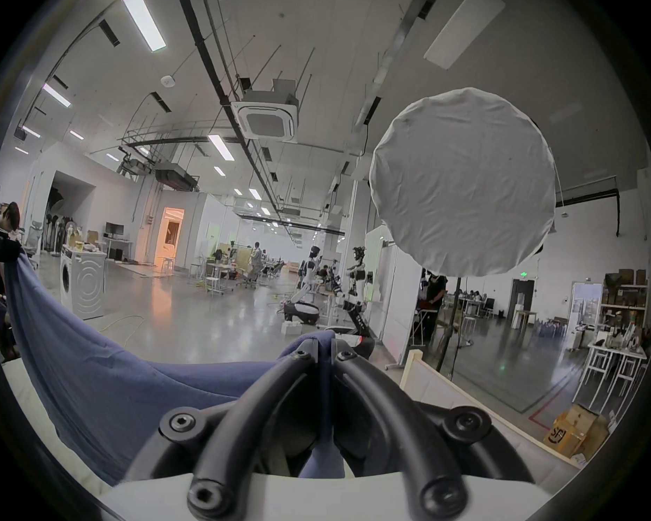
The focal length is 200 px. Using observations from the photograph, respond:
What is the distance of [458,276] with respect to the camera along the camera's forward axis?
822mm

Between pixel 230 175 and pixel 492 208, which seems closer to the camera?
pixel 492 208

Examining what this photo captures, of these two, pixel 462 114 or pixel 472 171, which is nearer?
pixel 462 114

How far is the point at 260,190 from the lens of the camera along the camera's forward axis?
6.958m

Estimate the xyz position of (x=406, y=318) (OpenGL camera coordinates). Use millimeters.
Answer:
(1081, -774, -2446)

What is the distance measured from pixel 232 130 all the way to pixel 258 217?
338.6 centimetres

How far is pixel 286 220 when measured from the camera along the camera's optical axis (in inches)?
276.14

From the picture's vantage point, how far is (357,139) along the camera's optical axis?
4127 mm

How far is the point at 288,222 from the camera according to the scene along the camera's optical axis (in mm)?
6729

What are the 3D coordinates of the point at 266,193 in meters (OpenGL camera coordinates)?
(-2.213, 2.511, -6.925)

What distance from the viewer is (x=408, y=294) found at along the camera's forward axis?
2.530m

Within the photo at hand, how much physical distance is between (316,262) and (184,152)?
6.115m

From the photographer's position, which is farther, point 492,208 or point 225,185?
point 225,185

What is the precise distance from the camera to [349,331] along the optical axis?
2.635m

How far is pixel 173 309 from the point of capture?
2894mm

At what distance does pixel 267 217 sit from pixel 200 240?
101.04 inches

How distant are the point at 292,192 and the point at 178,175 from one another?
4239 millimetres

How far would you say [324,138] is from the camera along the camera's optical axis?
5159 millimetres

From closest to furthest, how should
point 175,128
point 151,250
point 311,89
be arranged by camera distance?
point 311,89 → point 175,128 → point 151,250

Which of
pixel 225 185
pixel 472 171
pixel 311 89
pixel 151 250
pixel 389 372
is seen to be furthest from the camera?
pixel 225 185

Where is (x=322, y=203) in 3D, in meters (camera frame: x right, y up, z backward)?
(-0.113, 2.176, -7.336)

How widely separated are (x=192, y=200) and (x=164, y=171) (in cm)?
156.6

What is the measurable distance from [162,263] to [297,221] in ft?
16.576
